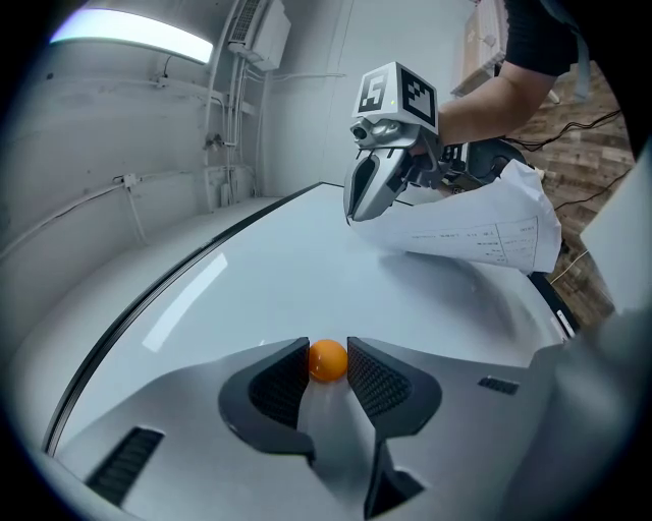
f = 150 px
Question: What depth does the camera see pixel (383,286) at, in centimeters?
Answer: 17.2 cm

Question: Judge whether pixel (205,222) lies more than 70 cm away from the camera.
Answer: yes

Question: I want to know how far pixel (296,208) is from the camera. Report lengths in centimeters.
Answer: 33.3 cm

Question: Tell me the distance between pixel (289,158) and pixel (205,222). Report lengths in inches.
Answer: 56.6 in

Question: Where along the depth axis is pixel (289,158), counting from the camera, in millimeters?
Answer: 1910 mm

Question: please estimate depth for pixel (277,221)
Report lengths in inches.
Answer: 10.4 in

